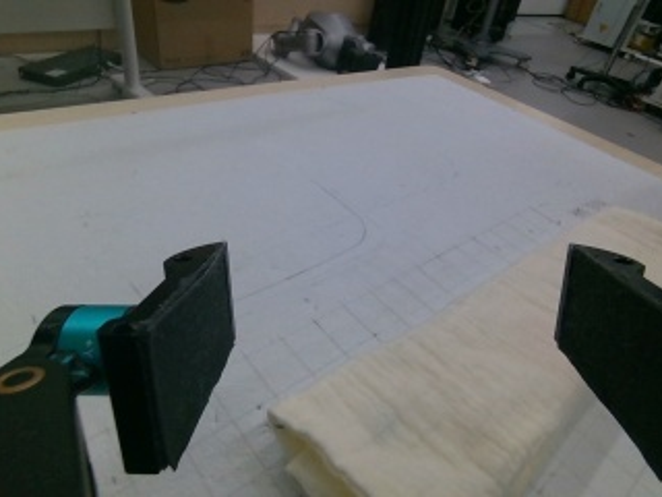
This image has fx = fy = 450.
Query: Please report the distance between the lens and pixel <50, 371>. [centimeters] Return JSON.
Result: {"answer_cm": 6.5}
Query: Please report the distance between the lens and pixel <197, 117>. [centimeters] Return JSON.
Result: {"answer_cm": 38.9}
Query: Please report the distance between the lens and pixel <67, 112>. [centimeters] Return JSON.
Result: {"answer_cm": 37.0}
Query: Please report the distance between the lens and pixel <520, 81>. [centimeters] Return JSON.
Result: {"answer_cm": 301.1}
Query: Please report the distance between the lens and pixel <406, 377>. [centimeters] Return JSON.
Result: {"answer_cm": 18.1}
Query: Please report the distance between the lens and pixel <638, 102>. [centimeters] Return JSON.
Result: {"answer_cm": 291.9}
